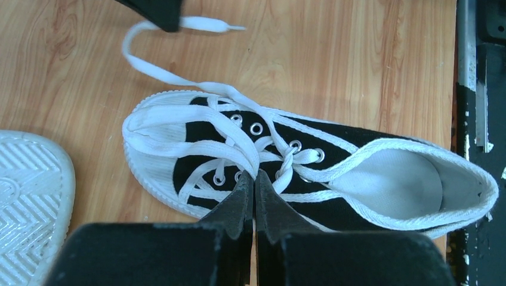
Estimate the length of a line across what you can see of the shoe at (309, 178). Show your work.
Actual size: about 21.1 cm
Opposite edges: (138, 105), (441, 235)
Size in the image = sqrt((441 - 138)^2 + (235 - 105)^2) = 330 px
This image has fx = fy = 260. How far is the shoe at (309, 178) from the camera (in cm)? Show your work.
Depth = focal length * actual size / size in the image = 260 * 21.1 / 330 = 16.6 cm
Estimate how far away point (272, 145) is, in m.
0.164
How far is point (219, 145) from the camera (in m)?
0.159
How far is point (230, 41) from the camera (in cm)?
23.9
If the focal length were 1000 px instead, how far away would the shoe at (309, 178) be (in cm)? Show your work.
Depth = focal length * actual size / size in the image = 1000 * 21.1 / 330 = 63.9 cm
